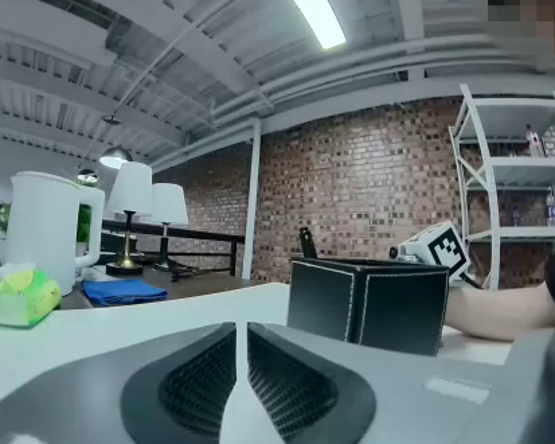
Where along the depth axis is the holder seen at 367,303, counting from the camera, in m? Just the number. 0.097
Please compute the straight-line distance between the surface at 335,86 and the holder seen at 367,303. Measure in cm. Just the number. 259.2
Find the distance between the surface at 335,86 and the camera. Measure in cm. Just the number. 206.7
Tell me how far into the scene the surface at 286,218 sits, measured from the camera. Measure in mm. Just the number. 2342
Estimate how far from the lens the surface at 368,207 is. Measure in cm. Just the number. 195.5
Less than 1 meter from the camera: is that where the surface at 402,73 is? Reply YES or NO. NO
